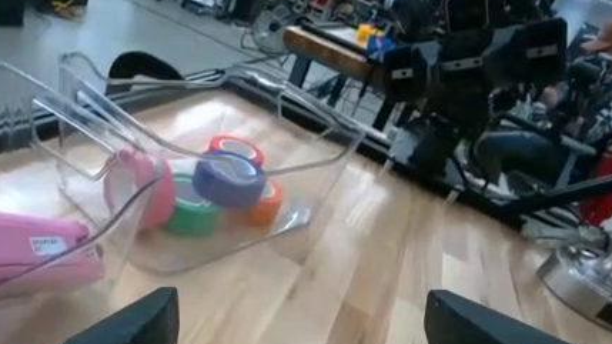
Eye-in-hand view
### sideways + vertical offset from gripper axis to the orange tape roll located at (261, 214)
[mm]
To line the gripper up with the orange tape roll located at (261, 214) in its own frame, it should move 12 millimetres to the left and 75 millimetres down.

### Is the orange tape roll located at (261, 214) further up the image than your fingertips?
Yes.

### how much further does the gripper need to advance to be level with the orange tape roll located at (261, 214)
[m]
Only counting the approach direction, the orange tape roll located at (261, 214) is forward of the fingertip plane by 0.327 metres.

